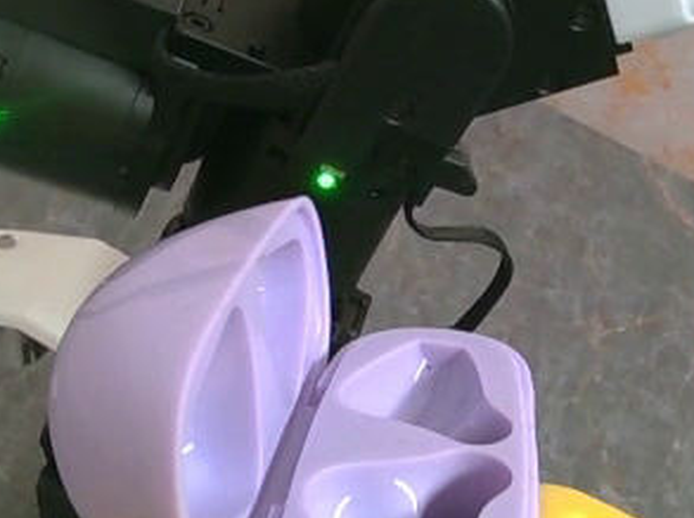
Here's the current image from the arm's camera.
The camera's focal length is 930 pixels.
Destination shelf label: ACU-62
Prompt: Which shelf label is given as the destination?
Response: ACU-62

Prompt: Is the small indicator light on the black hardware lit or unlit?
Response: The indicator light is lit.

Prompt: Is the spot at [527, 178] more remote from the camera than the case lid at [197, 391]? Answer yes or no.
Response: yes

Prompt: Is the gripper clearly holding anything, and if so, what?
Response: No clear grip is visible

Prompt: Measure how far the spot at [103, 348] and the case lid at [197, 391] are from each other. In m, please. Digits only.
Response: 0.009

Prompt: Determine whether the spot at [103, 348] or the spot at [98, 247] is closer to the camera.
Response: spot at [103, 348]

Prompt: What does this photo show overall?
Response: A glossy light purple case with shaped hollows inside sits in the foreground, in front of black robotic hardware with a cable and a glowing green light. The surface behind is mottled grey, with white pieces near the edges and a bit of something yellow at the bottom right.

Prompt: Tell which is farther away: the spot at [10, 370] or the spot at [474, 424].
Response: spot at [10, 370]

